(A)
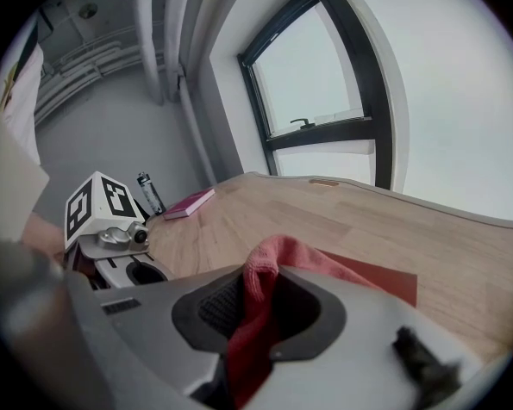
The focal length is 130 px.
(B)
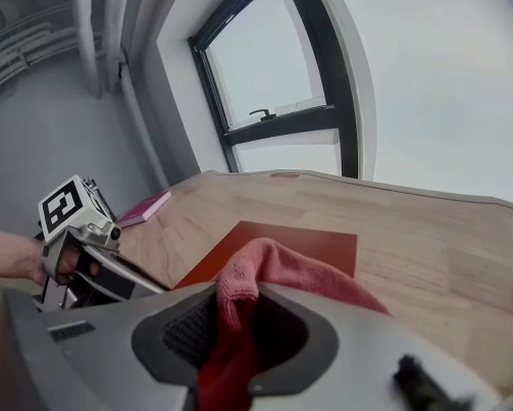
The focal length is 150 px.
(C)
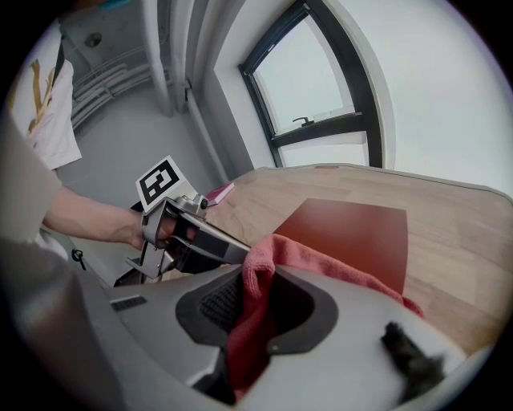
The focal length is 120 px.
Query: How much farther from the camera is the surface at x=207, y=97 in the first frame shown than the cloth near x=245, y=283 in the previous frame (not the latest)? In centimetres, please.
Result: 100.4 cm
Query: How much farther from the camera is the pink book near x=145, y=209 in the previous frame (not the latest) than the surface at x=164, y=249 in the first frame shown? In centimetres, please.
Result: 19.0 cm
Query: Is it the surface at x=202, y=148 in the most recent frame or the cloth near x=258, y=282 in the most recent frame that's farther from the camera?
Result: the surface at x=202, y=148 in the most recent frame
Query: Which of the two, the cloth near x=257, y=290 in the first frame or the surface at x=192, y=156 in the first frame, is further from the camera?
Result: the surface at x=192, y=156 in the first frame
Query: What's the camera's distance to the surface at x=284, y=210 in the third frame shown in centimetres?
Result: 29.3 cm
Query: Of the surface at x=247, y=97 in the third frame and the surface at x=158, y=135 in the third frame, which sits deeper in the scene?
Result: the surface at x=158, y=135 in the third frame
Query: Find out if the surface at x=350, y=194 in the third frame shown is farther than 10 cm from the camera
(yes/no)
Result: yes
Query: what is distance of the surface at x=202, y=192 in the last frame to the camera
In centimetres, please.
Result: 198.2 cm
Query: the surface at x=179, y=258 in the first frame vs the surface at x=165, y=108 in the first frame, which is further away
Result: the surface at x=165, y=108 in the first frame
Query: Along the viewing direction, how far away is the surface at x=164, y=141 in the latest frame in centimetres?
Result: 149.6 cm
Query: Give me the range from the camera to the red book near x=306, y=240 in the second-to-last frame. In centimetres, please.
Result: 17.9 cm
